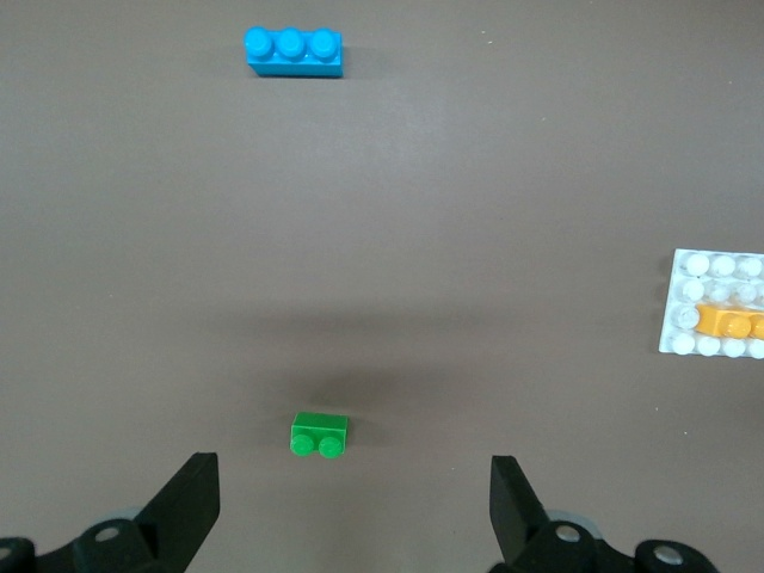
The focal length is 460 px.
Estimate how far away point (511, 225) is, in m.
0.532
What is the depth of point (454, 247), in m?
0.534
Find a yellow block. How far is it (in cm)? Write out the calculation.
Location: (725, 322)
Endpoints: (729, 336), (731, 308)
Size in pixels = sqrt((731 - 729)^2 + (336 - 308)^2) = 28 px
Physical size: about 3.2 cm
Depth = focal length * physical size / size in pixels = 460 * 3.2 / 28 = 52.6 cm
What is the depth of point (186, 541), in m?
0.139
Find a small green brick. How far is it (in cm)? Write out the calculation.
Location: (316, 432)
Endpoints: (291, 432), (346, 437)
Size in pixels = sqrt((346 - 291)^2 + (437 - 432)^2) = 55 px
Physical size: about 6.2 cm
Depth = focal length * physical size / size in pixels = 460 * 6.2 / 55 = 51.9 cm
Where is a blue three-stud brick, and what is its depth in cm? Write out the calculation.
Location: (288, 53)
Endpoints: (246, 51), (341, 53)
Size in pixels = sqrt((341 - 246)^2 + (53 - 51)^2) = 95 px
Physical size: about 9.2 cm
Depth = focal length * physical size / size in pixels = 460 * 9.2 / 95 = 44.5 cm
